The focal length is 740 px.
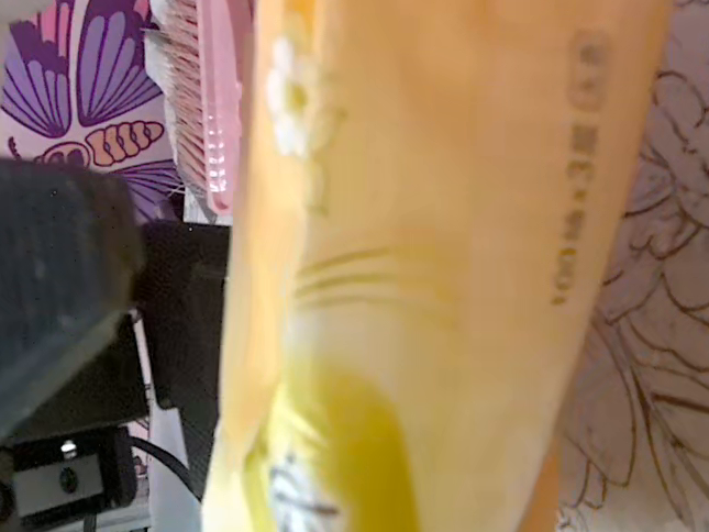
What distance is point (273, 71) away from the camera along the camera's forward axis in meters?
0.072

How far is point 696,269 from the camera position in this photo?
0.133 metres

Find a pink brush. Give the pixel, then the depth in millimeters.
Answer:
[202, 86], 369 millimeters

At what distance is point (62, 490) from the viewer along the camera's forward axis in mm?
157

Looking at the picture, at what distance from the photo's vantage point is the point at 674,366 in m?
0.138

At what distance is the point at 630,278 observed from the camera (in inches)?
5.80

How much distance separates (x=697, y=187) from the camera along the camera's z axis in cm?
13.1

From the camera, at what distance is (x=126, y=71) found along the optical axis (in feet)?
1.733

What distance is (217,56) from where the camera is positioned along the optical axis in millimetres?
354
